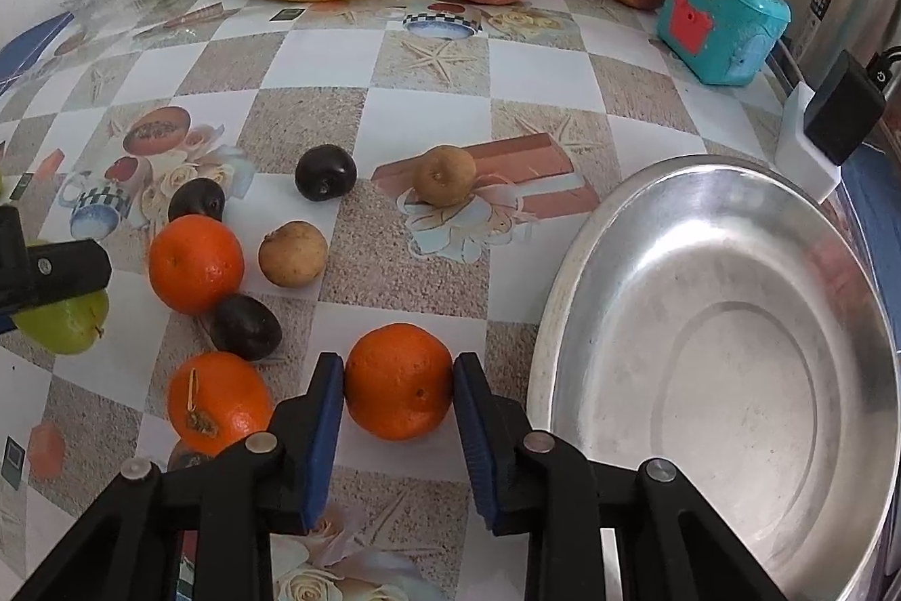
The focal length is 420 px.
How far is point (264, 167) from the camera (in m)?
0.197
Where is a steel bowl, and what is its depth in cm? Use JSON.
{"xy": [713, 329], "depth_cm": 14.2}
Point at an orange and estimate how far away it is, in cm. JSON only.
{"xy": [397, 378], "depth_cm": 11.1}
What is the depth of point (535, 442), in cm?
7.4
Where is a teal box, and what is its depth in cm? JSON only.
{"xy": [702, 23], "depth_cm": 19.0}
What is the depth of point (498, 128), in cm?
19.7
